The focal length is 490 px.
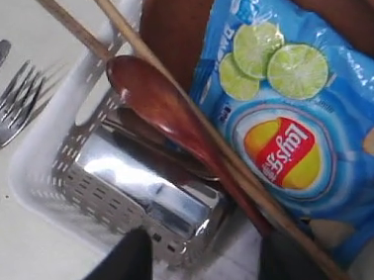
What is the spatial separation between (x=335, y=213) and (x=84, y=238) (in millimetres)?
123

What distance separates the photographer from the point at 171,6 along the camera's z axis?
257 millimetres

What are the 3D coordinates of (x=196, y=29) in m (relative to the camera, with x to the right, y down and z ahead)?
(0.005, -0.060, 0.266)

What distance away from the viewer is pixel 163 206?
0.246 m

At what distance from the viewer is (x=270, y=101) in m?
0.226

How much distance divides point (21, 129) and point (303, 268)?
0.263 meters

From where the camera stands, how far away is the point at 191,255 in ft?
0.831

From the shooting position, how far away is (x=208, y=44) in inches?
9.77

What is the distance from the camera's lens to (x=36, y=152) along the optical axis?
23.8 cm

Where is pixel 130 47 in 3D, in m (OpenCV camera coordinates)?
(-0.031, -0.051, 0.270)

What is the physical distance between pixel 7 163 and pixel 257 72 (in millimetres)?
181

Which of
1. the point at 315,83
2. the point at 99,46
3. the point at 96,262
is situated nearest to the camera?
the point at 315,83

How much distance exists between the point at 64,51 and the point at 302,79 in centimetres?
18.1

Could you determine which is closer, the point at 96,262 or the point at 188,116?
the point at 188,116

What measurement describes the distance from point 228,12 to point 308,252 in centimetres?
13.2

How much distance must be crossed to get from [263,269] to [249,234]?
0.195 metres

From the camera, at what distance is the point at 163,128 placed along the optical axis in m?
0.218

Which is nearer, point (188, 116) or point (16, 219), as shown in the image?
point (188, 116)

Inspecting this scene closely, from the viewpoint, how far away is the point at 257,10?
21.7 centimetres

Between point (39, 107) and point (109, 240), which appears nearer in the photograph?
point (109, 240)

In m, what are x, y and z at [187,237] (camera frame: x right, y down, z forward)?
(0.000, 0.049, 0.247)

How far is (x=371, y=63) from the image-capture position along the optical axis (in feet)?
0.656

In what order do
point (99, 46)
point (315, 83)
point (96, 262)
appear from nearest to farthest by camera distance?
point (315, 83) < point (99, 46) < point (96, 262)
